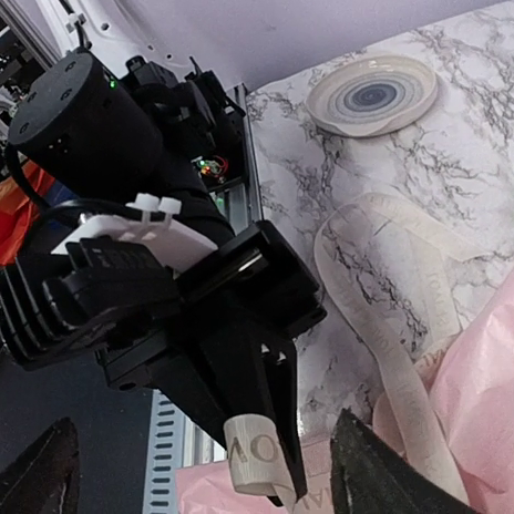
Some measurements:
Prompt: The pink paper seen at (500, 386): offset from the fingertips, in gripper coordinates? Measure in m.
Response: right: 0.143, then down: 0.033, then forward: 0.031

